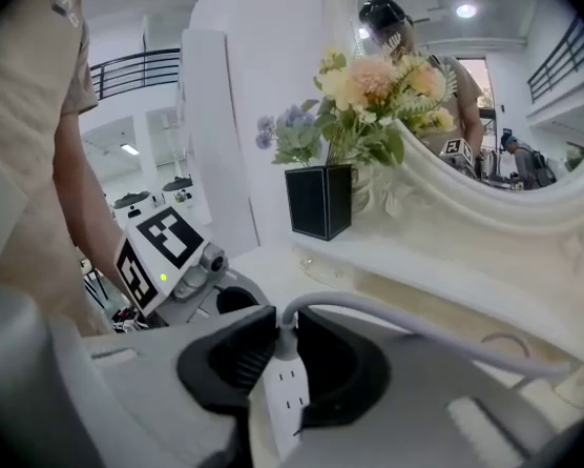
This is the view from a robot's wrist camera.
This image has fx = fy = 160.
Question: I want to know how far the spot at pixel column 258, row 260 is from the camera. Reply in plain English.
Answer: I'd say 43cm.

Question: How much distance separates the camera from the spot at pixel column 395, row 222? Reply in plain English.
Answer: Looks like 27cm.

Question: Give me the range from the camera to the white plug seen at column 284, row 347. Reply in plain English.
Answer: Depth: 10cm.

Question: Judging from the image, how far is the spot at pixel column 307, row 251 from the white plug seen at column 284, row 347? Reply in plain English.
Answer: About 21cm.

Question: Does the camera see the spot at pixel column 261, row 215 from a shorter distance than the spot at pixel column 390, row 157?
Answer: No

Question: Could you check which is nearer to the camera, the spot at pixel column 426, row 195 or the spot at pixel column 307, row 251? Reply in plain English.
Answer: Going with the spot at pixel column 426, row 195.

